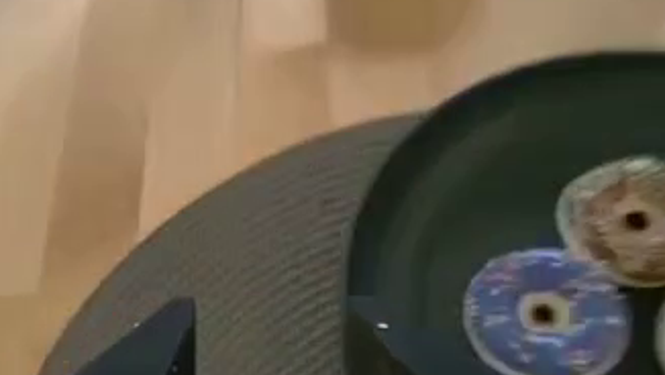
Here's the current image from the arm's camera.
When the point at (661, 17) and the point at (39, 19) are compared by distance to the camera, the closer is the point at (661, 17).
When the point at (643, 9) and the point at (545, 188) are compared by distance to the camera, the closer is the point at (545, 188).
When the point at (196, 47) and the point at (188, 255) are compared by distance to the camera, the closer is the point at (188, 255).
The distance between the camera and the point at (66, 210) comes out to 0.312 metres.
